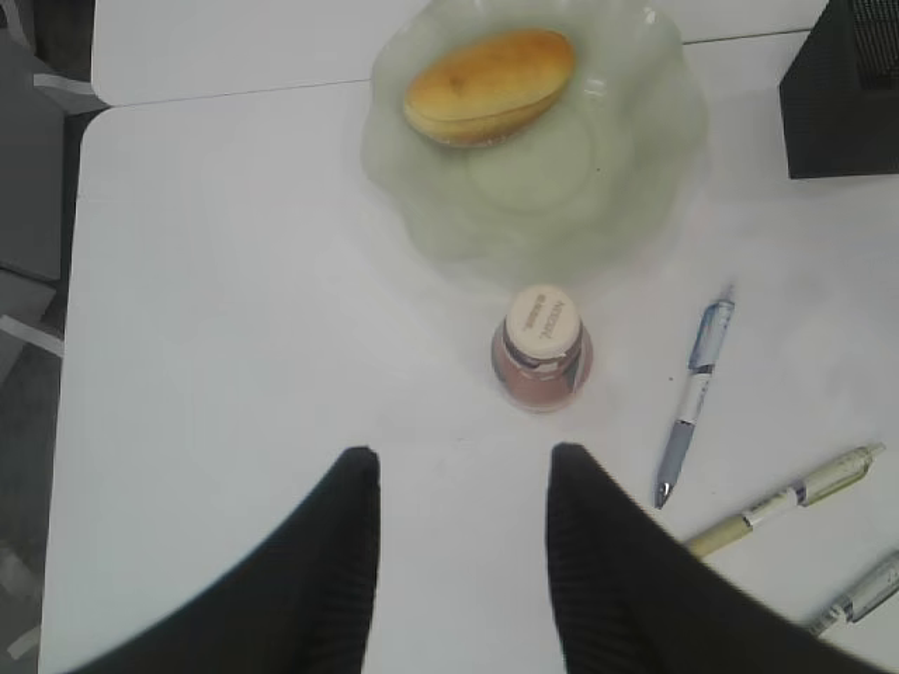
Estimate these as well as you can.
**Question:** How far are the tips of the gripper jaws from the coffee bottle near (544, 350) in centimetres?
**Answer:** ~18.3 centimetres.

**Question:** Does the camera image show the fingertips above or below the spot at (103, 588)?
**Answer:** Above.

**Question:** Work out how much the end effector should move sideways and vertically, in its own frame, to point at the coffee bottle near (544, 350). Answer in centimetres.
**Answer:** Right by 3.7 centimetres; down by 4.9 centimetres.

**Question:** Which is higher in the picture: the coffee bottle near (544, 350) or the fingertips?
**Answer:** The coffee bottle near (544, 350).

